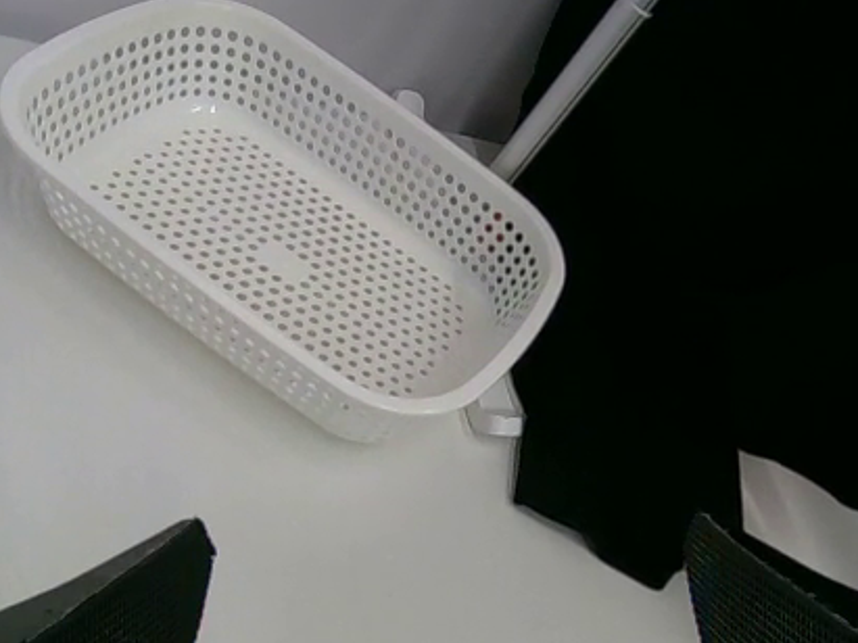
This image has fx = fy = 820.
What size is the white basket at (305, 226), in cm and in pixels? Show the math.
True size ≈ 34.5 cm
Opposite edges: (52, 41), (505, 373)
Size in the image = sqrt((505 - 52)^2 + (373 - 41)^2) = 562 px
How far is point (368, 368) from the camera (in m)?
0.57
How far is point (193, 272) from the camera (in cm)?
45.6
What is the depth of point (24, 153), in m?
0.46
